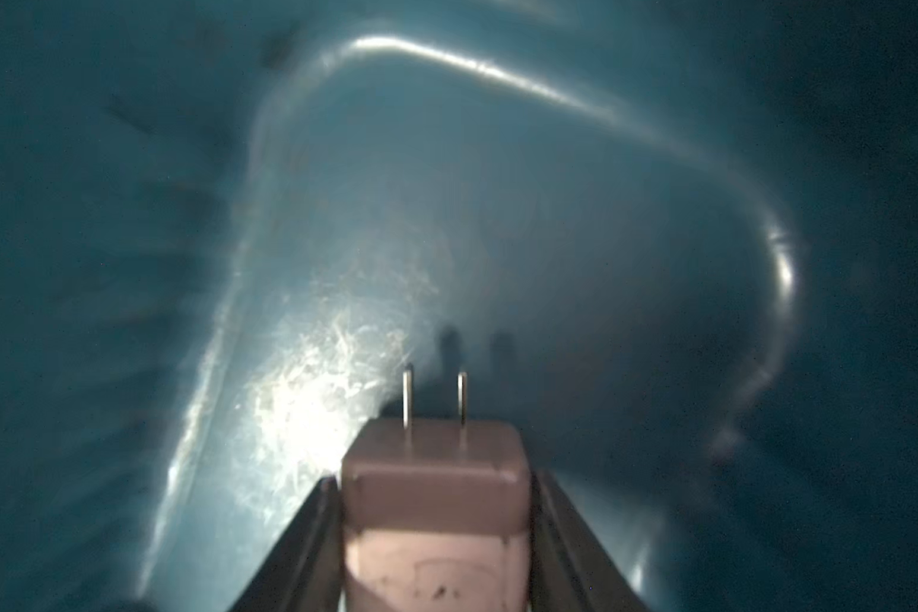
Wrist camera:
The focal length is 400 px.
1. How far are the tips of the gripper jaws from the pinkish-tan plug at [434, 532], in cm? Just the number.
1.8
